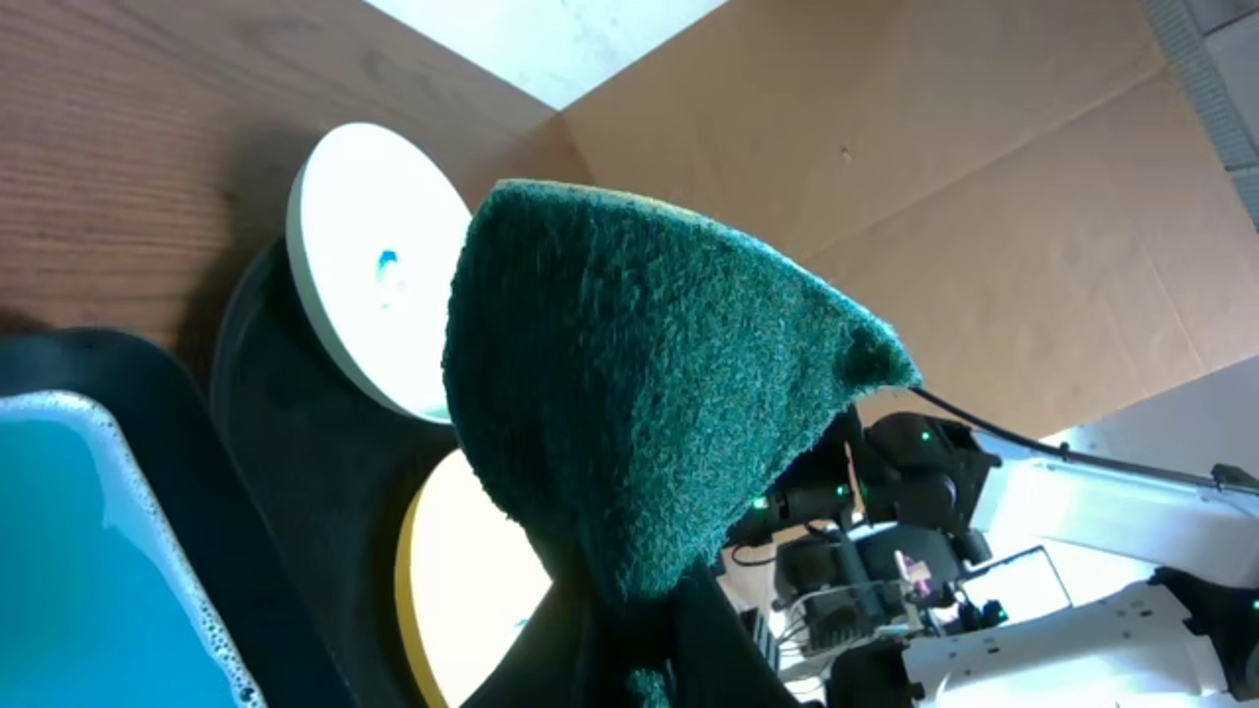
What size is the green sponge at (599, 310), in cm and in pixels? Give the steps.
Physical span ≈ 5.5 cm
Endpoints: (495, 188), (757, 494)
Span in pixels = √((757 − 495)² + (494 − 188)²) = 403 px
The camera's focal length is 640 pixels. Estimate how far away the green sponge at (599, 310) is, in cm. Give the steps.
Distance from the camera = focal length × physical span / span in pixels = 640 × 5.5 / 403 = 8.7 cm
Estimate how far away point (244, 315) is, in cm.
29.1
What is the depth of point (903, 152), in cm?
92.3
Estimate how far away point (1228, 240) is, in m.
0.839
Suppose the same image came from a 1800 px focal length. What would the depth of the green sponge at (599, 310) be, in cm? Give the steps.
Distance from the camera = focal length × physical span / span in pixels = 1800 × 5.5 / 403 = 24.6 cm
